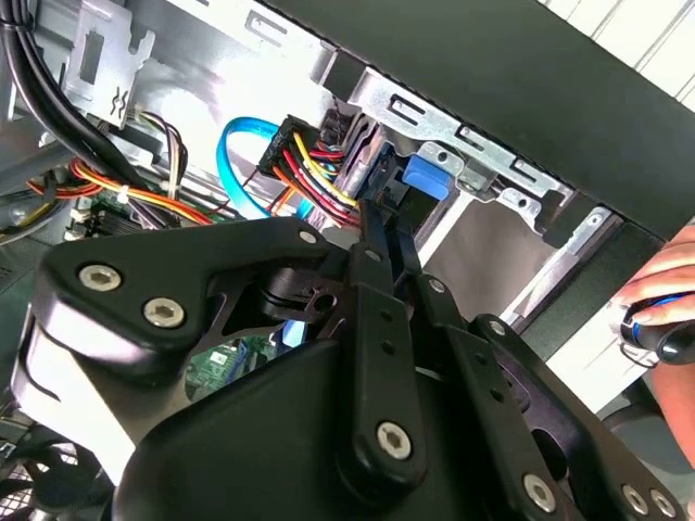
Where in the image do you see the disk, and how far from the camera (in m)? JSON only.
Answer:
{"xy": [426, 176], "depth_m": 0.150}

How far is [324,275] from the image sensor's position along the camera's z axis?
11.1 cm

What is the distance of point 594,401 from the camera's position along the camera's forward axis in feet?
1.419

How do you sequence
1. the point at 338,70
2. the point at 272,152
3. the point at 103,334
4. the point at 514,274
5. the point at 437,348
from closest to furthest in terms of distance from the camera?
the point at 103,334 → the point at 437,348 → the point at 338,70 → the point at 272,152 → the point at 514,274

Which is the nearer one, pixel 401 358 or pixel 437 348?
pixel 401 358

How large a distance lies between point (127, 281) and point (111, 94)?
209 mm

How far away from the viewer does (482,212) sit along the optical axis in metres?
0.273

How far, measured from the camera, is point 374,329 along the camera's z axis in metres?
0.087

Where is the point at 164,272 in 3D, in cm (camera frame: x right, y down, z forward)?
(-3.3, 0.3, 7.7)

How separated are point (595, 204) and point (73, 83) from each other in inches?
10.24

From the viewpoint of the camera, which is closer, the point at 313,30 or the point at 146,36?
the point at 313,30

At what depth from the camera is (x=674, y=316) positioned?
0.325 metres

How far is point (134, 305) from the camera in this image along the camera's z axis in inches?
2.70

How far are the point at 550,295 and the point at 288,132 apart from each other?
0.116 m

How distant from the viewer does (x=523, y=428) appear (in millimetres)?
79

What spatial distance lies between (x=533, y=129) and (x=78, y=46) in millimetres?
226

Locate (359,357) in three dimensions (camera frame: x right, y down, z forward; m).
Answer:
(0.002, 0.018, 0.078)

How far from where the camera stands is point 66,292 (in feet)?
0.212
